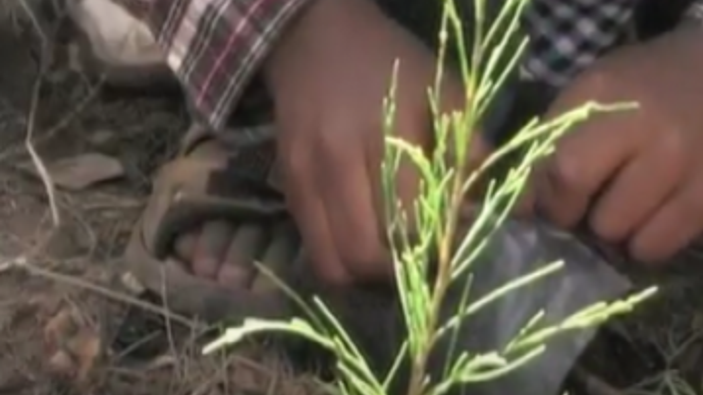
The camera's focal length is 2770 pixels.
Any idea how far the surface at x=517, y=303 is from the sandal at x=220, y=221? roughly 0.25 m
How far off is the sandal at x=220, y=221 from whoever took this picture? roughly 1.59 m
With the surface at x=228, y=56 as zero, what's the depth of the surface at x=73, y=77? roughly 0.27 m
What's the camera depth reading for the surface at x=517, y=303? roughly 1.40 m
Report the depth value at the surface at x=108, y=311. roughly 1.56 m
